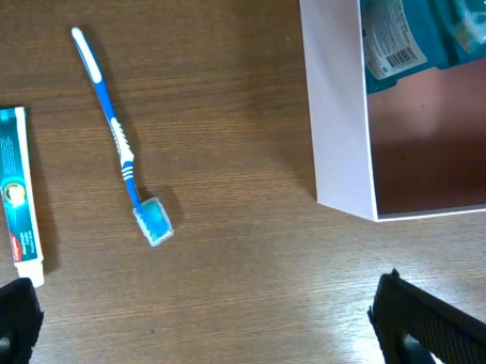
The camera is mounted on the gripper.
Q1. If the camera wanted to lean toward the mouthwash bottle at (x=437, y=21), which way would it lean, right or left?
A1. Right

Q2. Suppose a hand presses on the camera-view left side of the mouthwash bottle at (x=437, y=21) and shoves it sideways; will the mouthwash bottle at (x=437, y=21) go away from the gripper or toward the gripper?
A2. Away from the gripper

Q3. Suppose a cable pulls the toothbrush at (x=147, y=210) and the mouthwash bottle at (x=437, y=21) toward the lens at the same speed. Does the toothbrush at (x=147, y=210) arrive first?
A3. No

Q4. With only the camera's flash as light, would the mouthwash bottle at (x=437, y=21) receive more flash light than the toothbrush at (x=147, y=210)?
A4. Yes

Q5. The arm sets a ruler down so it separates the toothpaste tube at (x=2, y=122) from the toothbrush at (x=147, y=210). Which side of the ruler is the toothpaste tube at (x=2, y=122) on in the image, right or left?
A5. Left

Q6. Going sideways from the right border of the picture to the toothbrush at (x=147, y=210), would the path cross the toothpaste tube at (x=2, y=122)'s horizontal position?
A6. No

